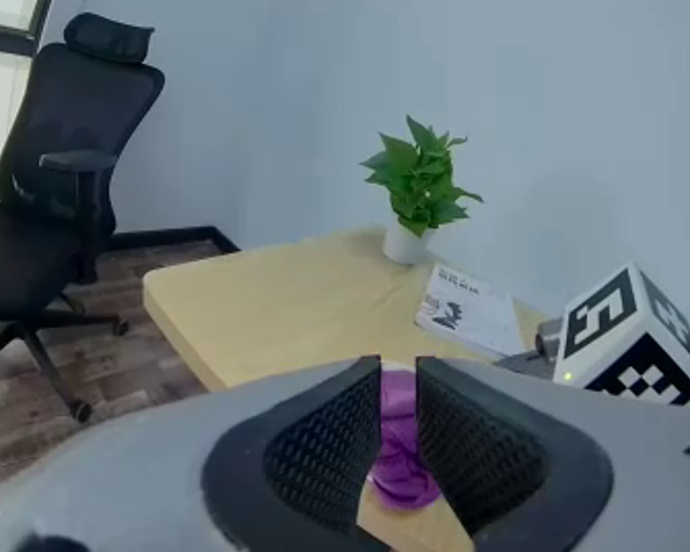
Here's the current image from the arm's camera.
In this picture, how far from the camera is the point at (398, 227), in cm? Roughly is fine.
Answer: The camera is 62 centimeters from the point at (398, 227).
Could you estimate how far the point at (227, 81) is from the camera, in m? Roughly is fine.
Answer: The depth is 1.41 meters.
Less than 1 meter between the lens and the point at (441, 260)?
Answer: Yep.
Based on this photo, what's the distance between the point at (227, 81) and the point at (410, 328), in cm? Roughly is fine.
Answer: Somewhere around 161 centimeters.
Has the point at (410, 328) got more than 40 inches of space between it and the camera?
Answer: Nope.
